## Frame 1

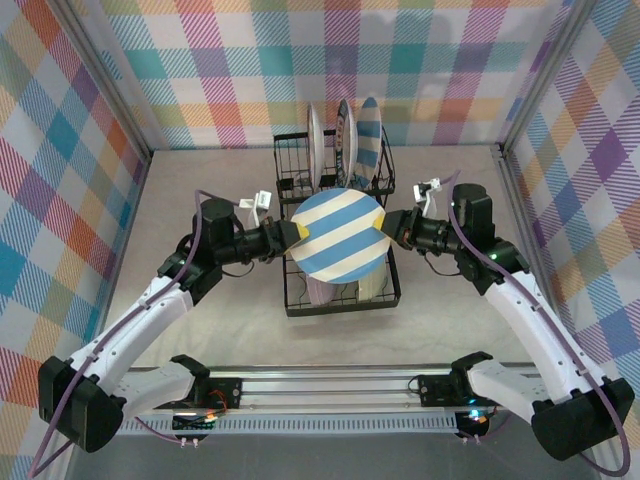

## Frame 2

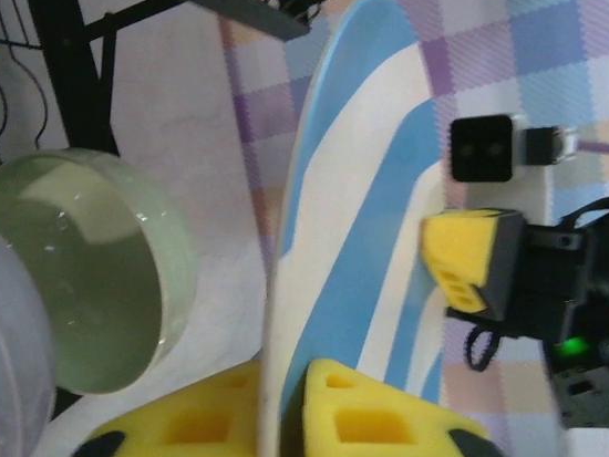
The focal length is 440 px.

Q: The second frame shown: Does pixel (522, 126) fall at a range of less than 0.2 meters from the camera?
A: No
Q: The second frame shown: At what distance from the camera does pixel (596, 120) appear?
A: 0.634 meters
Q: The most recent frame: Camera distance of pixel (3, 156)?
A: 0.297 meters
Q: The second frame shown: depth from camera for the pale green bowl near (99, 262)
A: 0.310 meters
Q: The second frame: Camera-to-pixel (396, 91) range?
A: 0.156 meters
